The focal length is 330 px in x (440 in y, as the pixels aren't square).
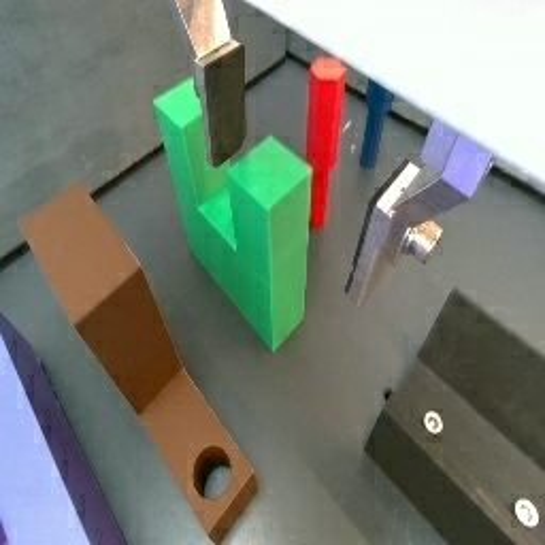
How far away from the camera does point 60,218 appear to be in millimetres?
150

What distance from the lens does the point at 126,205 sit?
0.301m

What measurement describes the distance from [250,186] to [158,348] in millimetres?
75

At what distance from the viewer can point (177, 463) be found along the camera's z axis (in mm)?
165

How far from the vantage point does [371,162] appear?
30.7cm

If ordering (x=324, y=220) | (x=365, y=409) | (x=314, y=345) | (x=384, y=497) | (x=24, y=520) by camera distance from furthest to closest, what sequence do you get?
(x=324, y=220) → (x=314, y=345) → (x=365, y=409) → (x=384, y=497) → (x=24, y=520)

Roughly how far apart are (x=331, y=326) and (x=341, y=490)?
0.263ft

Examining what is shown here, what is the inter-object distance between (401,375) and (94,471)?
19.3 cm

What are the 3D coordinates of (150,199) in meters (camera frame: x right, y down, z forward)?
(-0.106, -0.052, 0.303)

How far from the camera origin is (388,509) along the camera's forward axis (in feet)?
0.586

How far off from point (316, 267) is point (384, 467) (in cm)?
11.6

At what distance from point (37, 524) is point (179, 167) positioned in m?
0.153

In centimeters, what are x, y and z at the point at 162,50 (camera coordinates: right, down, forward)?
(-10.2, -16.7, 32.8)

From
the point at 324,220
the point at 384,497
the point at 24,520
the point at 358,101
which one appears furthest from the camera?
the point at 358,101

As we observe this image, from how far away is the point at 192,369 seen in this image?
0.730 ft

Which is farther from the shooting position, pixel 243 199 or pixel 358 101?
pixel 358 101

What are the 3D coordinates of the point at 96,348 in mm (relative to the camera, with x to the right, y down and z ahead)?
(-70, 23, 136)

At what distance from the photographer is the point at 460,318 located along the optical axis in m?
0.198

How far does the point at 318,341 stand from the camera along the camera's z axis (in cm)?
22.9

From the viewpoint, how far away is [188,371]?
0.222m

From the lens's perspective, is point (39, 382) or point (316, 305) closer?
point (39, 382)

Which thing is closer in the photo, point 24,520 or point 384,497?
point 24,520

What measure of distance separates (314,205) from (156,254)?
0.131 meters
